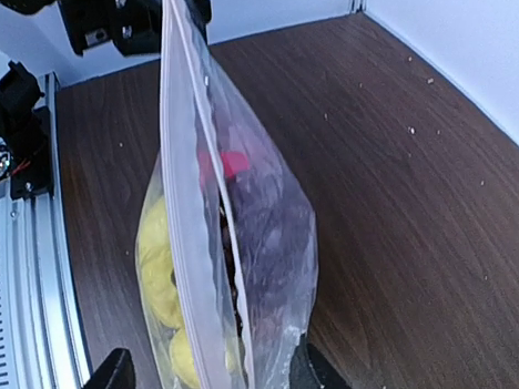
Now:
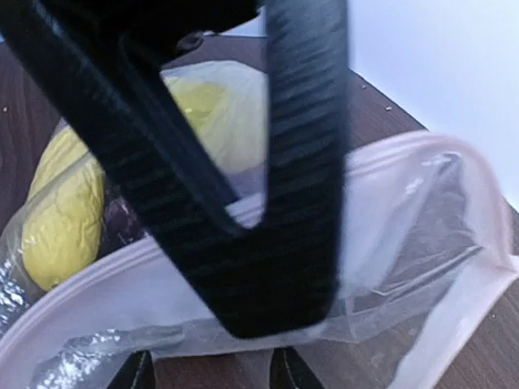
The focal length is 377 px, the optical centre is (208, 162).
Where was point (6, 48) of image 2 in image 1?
[106, 83]
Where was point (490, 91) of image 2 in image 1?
out of view
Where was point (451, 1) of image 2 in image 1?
out of view
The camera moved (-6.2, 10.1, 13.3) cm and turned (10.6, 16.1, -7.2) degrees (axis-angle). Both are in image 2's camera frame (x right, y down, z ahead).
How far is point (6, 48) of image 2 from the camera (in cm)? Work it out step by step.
In image 1: (106, 83)
Lens distortion: too large to triangulate
Depth ≈ 47.8 cm
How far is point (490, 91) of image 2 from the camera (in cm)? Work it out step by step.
In image 1: out of view, so can't triangulate
Depth ≈ 46.0 cm
